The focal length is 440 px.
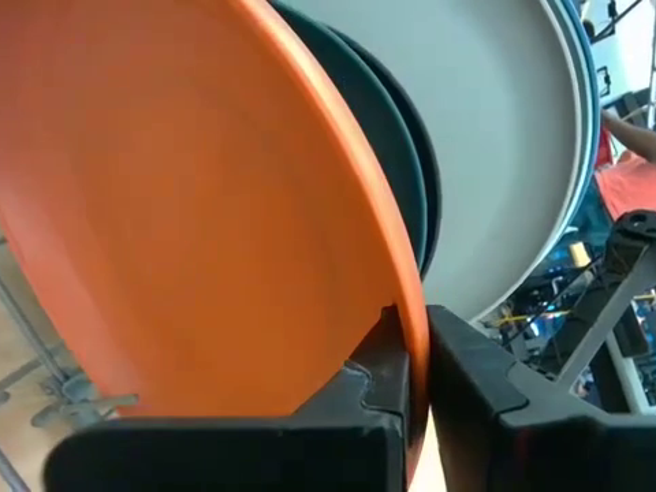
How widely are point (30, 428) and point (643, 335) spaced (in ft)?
3.281

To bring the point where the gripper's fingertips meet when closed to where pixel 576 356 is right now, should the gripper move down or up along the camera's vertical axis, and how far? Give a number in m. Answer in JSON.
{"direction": "down", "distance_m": 0.100}

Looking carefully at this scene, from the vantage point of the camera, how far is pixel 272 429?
3.6 cm

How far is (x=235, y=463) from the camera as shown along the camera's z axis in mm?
37

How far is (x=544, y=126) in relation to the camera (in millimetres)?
223

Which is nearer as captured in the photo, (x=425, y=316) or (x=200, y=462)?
(x=200, y=462)

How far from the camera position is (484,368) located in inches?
2.73

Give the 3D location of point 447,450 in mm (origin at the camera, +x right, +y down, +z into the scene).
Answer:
(23, 39, 82)

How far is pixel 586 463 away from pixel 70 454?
0.044 m

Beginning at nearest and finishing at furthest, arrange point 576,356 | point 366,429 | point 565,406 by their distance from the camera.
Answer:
1. point 366,429
2. point 565,406
3. point 576,356

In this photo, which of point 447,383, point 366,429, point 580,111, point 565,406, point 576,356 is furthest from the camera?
point 576,356

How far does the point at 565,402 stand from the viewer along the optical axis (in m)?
0.058

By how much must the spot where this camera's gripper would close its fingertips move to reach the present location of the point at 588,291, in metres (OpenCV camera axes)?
(0.285, 0.034, 0.382)

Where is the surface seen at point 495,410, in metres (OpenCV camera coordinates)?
(0.023, 0.022, 0.058)

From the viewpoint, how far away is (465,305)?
0.273 meters

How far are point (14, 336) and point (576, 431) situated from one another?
285 mm

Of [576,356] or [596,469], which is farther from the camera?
[576,356]

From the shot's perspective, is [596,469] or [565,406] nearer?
[596,469]

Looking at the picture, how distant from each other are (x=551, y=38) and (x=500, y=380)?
0.205 meters

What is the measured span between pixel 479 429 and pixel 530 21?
21.2 cm

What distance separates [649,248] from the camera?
45.8 centimetres

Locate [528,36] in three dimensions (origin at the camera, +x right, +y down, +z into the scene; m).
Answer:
(0.099, -0.104, 0.210)

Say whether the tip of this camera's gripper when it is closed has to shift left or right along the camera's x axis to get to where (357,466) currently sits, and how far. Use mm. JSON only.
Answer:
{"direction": "left", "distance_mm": 19}

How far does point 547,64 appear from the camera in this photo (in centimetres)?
21.2

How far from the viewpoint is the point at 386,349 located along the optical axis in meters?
0.077

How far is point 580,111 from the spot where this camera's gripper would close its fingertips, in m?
0.176
